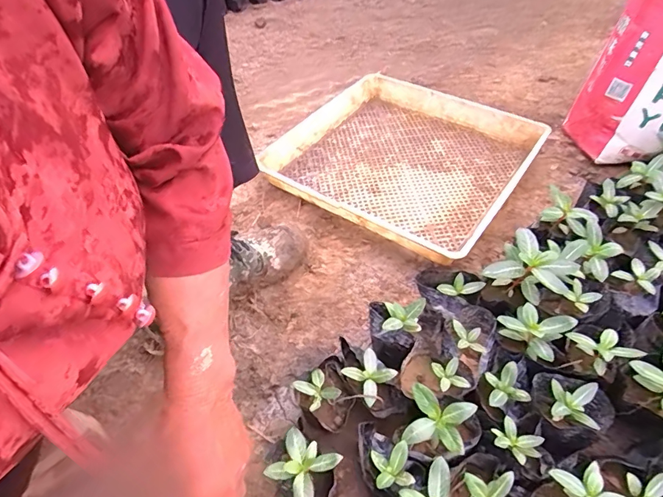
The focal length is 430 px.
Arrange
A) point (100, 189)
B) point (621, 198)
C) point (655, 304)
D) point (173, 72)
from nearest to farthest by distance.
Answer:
point (100, 189) → point (173, 72) → point (655, 304) → point (621, 198)

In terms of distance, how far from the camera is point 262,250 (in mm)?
657

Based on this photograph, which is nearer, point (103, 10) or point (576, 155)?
point (103, 10)

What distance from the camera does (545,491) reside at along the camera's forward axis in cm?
43.8

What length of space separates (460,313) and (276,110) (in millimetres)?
707

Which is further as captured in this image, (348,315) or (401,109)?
(401,109)

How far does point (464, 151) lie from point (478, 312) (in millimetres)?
444

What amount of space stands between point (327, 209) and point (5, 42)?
614mm

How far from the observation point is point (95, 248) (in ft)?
0.707

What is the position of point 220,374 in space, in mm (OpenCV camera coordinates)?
(-92, 104, 353)

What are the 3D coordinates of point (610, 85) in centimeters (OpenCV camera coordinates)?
(49.4, -28.9, 76.0)

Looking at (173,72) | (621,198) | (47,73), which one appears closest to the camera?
(47,73)

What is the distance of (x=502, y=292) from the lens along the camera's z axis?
58.8 centimetres

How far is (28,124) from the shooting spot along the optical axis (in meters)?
0.192

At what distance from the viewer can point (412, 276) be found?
0.685 metres

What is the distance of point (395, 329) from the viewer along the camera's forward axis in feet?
1.734

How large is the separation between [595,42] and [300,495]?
4.561 ft

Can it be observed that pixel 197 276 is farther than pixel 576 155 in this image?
No

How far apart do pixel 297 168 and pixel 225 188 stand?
0.535m

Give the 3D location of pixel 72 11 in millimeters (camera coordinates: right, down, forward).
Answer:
(-119, -109, 197)

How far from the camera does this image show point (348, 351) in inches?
20.72

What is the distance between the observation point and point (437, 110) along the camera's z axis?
0.974 metres

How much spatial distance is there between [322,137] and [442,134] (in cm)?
26.3
